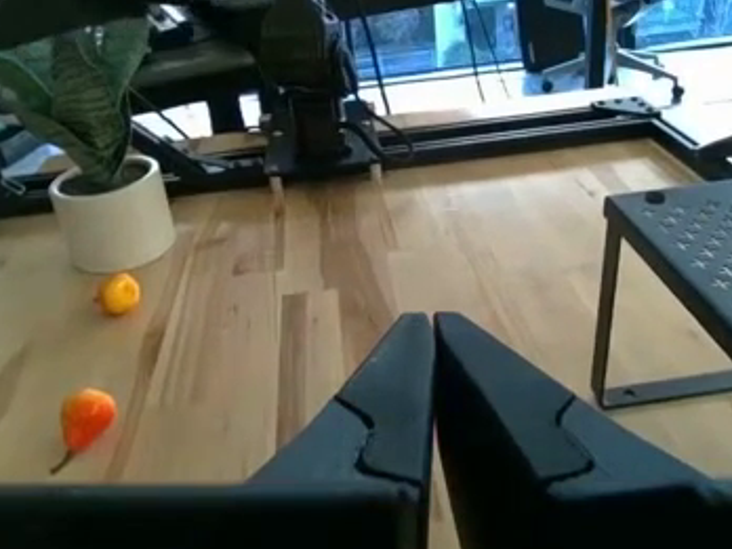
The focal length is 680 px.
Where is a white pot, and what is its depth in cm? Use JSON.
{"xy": [116, 221], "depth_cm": 58.6}
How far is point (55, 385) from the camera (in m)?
0.469
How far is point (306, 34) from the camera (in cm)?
67.1
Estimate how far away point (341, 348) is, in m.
0.478
